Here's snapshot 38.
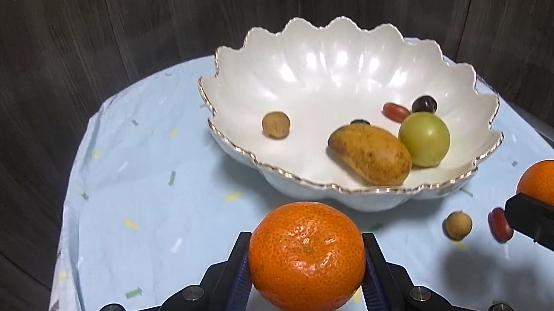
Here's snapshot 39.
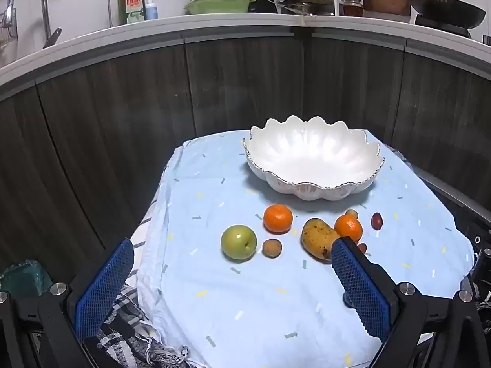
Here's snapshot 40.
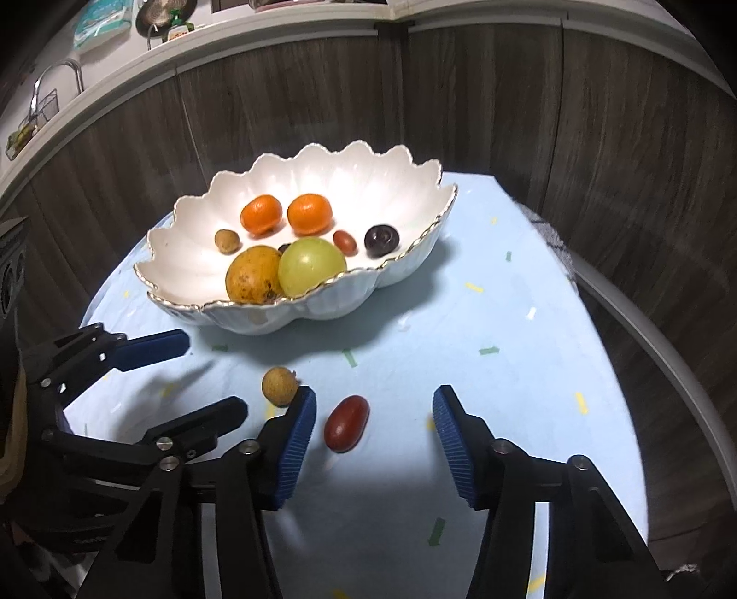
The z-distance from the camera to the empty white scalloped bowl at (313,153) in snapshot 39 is 54.1 cm.
